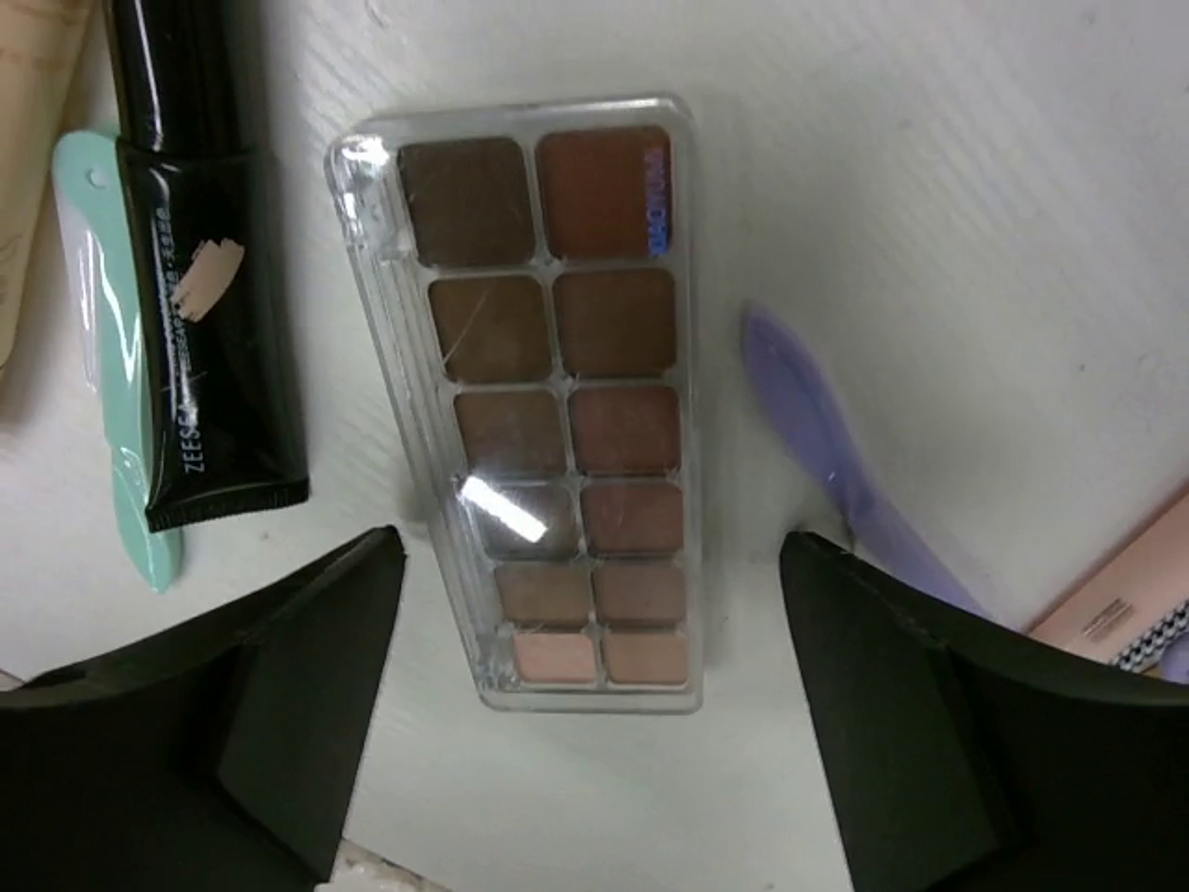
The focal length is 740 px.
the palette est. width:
0.055 m.
